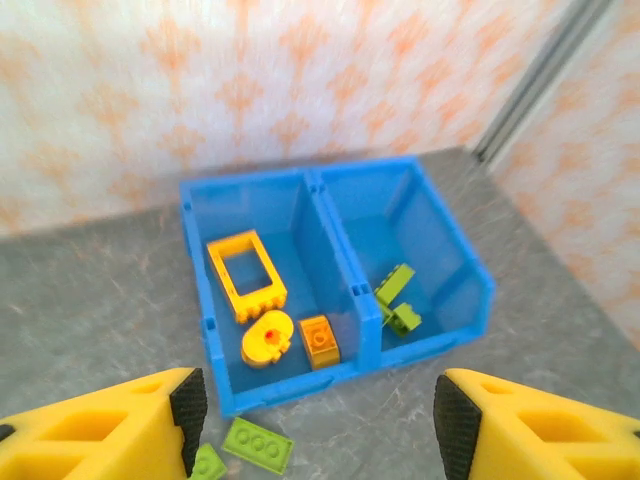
Operator: Would the gripper have to move left or right to meet the blue bin @ (x=336, y=225)?
Robot: right
Operator: What advance is still needed to bring the fingertips level with the blue bin @ (x=336, y=225)? Give it in inches.
Robot: 13.0 inches
Operator: What distance along the pointing axis separates the jaws from the orange square brick @ (x=318, y=339)? Give it in inches.
Robot: 11.5 inches
